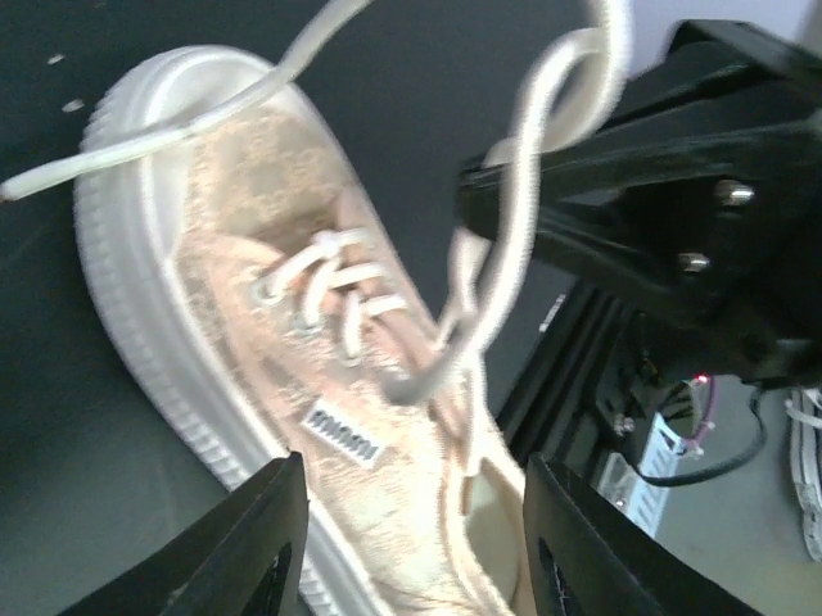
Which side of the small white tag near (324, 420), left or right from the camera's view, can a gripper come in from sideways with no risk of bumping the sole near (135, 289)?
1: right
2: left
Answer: 1
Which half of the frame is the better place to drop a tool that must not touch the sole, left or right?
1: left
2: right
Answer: 2
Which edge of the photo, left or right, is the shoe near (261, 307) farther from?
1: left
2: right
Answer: 2
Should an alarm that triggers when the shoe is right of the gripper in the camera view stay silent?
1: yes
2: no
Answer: 1
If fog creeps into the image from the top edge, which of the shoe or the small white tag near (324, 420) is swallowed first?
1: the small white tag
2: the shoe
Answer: 2
